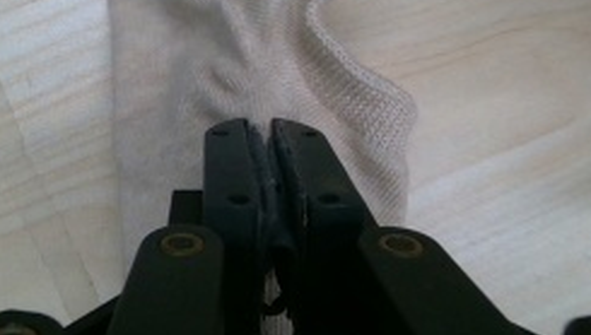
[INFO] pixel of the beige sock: (247,18)
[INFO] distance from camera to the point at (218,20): 0.112 meters
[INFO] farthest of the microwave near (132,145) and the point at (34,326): no microwave visible
